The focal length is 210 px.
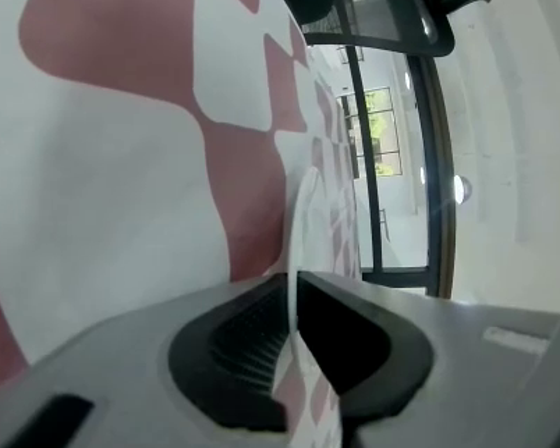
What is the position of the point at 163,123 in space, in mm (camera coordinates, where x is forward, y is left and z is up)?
(69, 45, 37)

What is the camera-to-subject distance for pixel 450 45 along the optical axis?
1.001 ft

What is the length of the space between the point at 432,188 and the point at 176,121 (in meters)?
0.696

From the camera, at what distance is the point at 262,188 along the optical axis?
0.436ft

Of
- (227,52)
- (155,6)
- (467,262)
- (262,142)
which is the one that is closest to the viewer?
(155,6)

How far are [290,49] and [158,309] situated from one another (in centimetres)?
25.9

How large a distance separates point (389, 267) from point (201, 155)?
811 mm

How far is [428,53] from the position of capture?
0.333 metres

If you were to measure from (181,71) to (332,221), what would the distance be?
259mm

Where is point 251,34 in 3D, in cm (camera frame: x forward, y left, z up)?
(11.7, 2.3, 14.1)

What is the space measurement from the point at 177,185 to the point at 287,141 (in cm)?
11.7

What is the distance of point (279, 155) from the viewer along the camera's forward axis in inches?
6.06

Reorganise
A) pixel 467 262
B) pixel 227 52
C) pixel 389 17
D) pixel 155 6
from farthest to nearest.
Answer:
pixel 467 262, pixel 389 17, pixel 227 52, pixel 155 6

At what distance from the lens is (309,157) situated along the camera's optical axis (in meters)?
0.216

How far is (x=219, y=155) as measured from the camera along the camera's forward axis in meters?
0.098

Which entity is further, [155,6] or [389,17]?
[389,17]

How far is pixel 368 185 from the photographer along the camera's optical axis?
0.655m

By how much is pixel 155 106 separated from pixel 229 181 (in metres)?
0.051

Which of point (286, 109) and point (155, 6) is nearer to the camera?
point (155, 6)

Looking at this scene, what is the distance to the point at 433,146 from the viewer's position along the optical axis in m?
0.505

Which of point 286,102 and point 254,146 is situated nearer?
point 254,146

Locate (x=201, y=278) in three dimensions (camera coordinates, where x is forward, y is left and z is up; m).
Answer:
(0.089, 0.033, -0.024)

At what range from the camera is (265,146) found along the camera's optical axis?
0.137 meters
